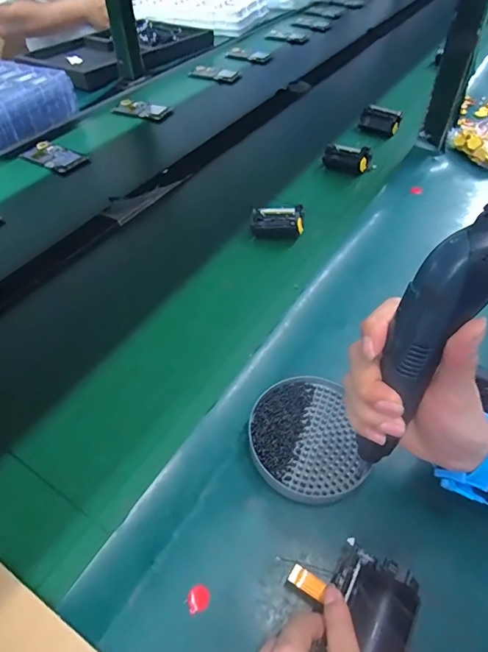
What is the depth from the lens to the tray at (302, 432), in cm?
38.8
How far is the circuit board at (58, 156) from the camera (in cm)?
75.8
